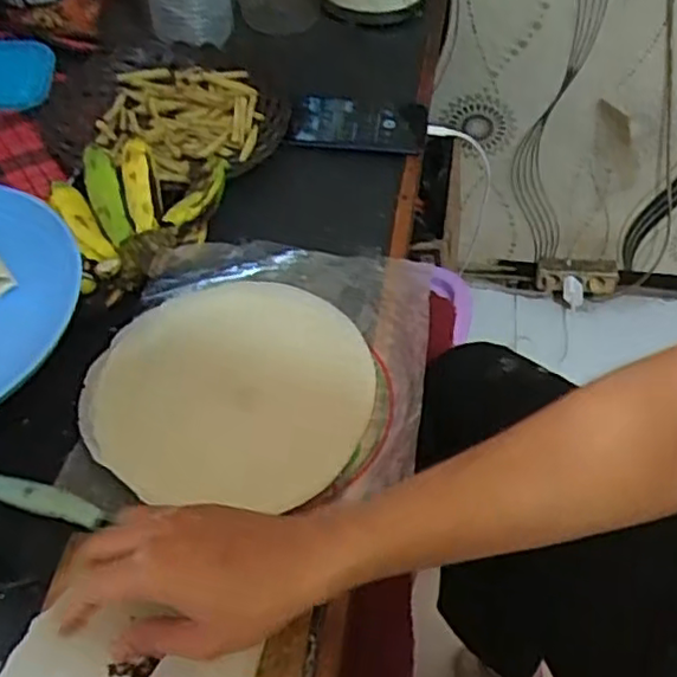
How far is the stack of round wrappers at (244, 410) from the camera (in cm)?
58.0
